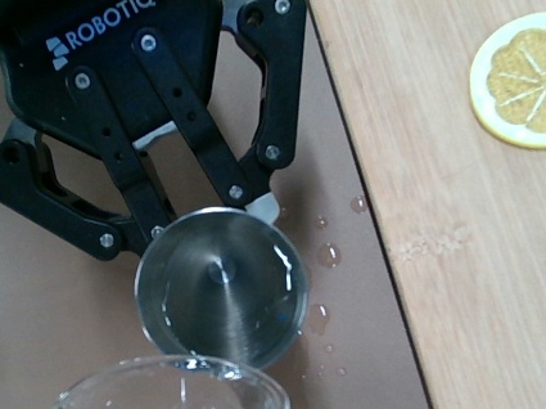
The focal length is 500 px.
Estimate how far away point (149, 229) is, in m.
0.18
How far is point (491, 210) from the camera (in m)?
0.21
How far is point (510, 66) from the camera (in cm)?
21.4
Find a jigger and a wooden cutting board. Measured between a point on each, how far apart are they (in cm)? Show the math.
Jigger: pixel (221, 286), depth ≈ 15.0 cm
Wooden cutting board: pixel (504, 237), depth ≈ 21.1 cm
Offset across the image ≈ 12.2 cm
Depth offset = 21.1 - 15.0 = 6.1 cm
Straight-line distance = √(offset across the image² + depth offset²) = √(12.2² + 6.1²) = 13.6 cm
